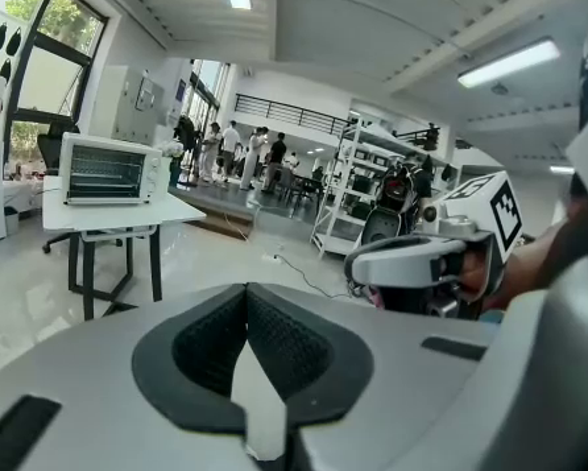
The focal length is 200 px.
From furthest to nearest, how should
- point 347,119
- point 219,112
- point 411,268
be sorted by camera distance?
point 347,119 → point 219,112 → point 411,268

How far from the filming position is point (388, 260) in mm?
163

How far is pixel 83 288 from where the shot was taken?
606 mm

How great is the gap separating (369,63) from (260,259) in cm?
316.0

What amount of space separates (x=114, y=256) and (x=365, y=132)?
3.250 meters

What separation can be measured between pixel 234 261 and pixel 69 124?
229.4 centimetres

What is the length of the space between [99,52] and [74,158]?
8.196 feet

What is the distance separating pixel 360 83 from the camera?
2.649 metres

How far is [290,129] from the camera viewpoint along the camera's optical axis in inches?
192.36

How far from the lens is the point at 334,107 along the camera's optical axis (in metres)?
4.793

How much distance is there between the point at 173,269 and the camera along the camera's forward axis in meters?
1.587

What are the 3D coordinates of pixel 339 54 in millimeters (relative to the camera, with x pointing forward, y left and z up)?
(2151, -805, 2485)

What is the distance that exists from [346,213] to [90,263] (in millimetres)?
2978

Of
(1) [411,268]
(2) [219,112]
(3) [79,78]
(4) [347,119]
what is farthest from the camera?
(4) [347,119]

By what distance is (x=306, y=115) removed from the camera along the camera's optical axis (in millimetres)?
4780

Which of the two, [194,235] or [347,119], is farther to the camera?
[347,119]

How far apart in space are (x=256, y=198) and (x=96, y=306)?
135.97 inches

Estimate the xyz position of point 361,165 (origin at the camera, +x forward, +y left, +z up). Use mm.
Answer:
(2709, -988, 945)

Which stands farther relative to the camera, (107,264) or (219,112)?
(219,112)

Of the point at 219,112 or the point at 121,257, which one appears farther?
the point at 219,112

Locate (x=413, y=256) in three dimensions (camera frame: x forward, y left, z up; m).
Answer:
(0.161, -0.097, -0.020)

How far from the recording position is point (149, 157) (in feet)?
2.265

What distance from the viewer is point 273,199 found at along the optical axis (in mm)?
4406
